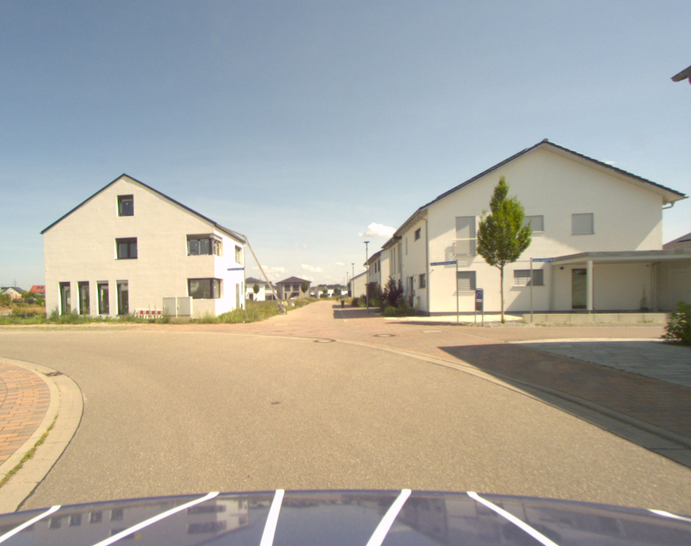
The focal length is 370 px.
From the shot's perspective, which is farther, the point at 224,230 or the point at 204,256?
the point at 224,230

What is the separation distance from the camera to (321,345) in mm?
12039

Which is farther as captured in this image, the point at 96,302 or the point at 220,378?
the point at 96,302

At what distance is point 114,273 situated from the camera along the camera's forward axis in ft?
73.2

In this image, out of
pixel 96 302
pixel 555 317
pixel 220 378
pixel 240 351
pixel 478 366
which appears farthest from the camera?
pixel 96 302

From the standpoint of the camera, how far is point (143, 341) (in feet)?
43.0

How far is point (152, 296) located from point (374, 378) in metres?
19.8

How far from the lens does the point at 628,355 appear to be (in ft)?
31.1

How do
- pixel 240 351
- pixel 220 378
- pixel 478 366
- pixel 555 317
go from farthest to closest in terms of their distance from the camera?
pixel 555 317 > pixel 240 351 > pixel 478 366 > pixel 220 378

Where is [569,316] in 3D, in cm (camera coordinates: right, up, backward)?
(993, -209, -1917)

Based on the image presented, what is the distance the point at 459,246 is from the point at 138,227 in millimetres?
19632

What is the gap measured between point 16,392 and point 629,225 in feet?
88.6

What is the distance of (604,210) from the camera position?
22.7 m

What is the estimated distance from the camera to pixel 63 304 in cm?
2231

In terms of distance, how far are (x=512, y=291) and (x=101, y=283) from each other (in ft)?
82.2

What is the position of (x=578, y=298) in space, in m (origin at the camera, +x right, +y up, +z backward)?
(12.11, -1.52, -22.64)

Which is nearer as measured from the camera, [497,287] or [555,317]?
[555,317]

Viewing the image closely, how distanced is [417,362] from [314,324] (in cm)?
1001

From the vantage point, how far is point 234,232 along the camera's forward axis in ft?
90.1

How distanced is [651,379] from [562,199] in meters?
17.5

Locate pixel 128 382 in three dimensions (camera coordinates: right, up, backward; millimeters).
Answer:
(-4634, -2317, -7093)

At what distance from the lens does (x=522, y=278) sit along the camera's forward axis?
22.5 meters

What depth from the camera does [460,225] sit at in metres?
22.4
